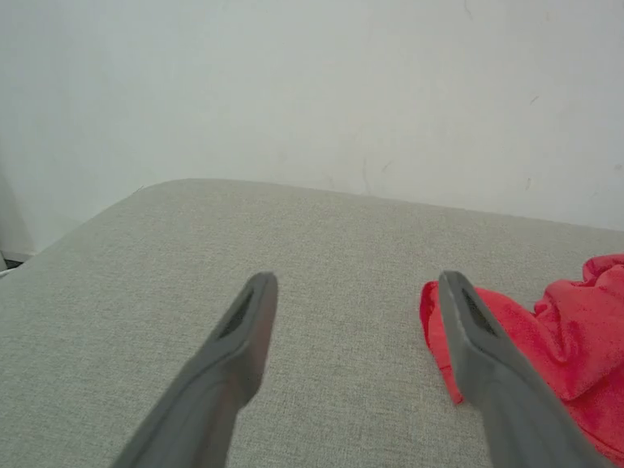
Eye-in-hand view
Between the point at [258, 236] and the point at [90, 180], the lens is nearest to the point at [258, 236].
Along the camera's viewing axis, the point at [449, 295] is 9.5 centimeters out.
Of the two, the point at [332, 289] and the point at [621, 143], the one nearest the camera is the point at [332, 289].
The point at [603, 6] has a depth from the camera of 48.0 centimeters.
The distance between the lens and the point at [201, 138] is 74.6 centimeters.
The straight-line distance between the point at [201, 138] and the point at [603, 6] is 64.9 centimeters.
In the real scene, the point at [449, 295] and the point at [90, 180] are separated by 91.0 centimeters, point to point.
